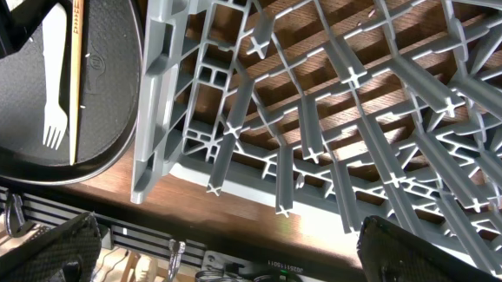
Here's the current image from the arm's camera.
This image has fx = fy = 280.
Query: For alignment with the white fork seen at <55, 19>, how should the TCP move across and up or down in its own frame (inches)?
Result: left: 6.3 inches and up: 2.1 inches
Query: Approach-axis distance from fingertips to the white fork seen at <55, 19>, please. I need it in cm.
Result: 20.0 centimeters
